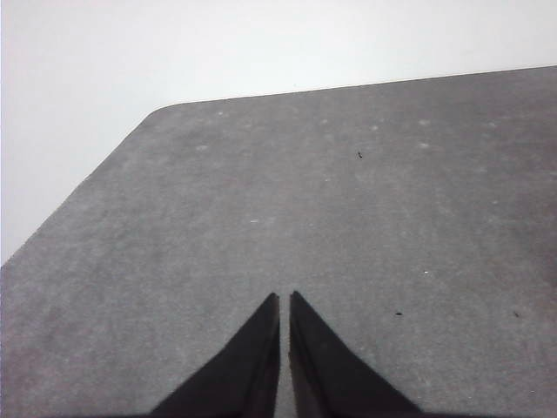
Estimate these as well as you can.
Camera-to-spot at (145, 250) range? -> ~36.0 cm
Distance of the spot at (268, 116) from the lens? -> ~62.7 cm
What's the range from the camera to the spot at (81, 111)? -> ~73.9 cm
Estimate the true distance between the spot at (293, 145) and the spot at (81, 111). -> ~46.0 cm
Camera distance of the spot at (65, 296)? -> ~32.0 cm
Roughly how far is the spot at (65, 296) from the spot at (261, 155) in the actual scene? -> ~27.4 cm
Which sits closer to the camera, the spot at (483, 190) or the spot at (261, 155), in this frame? -> The spot at (483, 190)
i need the depth for the spot at (293, 145) -> ~51.7 cm
